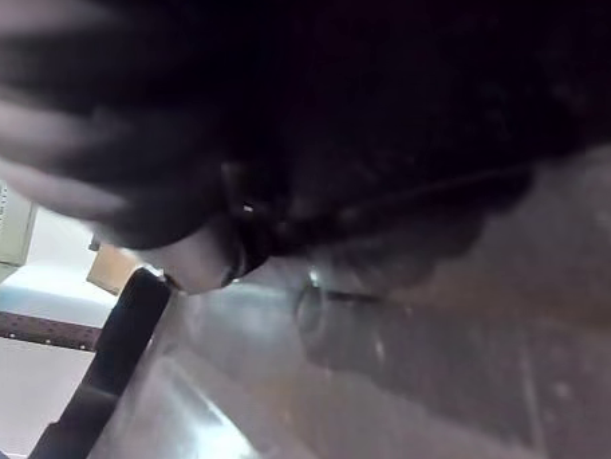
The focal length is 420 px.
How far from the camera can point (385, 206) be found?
85 millimetres

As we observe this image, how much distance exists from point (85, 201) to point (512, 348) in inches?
2.66

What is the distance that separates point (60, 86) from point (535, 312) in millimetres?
69

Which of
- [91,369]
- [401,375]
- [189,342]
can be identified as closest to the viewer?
[401,375]

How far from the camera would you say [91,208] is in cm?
6.6

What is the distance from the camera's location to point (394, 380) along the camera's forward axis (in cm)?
7.9

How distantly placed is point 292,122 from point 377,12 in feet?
0.078

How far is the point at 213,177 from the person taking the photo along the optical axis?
0.073 m

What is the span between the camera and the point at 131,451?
134 mm

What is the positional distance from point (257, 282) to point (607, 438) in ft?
0.264

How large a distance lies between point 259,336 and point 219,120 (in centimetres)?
6.4

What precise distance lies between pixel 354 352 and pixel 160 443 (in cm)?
7.4

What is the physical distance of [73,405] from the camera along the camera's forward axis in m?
0.158

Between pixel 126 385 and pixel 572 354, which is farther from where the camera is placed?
pixel 126 385

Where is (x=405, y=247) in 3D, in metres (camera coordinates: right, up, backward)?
(0.019, -0.003, -0.080)

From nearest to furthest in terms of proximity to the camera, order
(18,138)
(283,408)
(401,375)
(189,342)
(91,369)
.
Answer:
(18,138) < (401,375) < (283,408) < (189,342) < (91,369)

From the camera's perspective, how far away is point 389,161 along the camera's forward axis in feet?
0.260

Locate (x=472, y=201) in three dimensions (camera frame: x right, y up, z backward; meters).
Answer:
(0.028, 0.005, -0.071)

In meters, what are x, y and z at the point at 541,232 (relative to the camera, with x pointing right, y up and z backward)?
(0.035, 0.000, -0.062)

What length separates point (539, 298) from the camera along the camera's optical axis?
0.202 ft

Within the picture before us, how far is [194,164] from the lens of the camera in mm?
66

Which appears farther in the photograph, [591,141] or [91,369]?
[91,369]

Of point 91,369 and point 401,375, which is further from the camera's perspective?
point 91,369
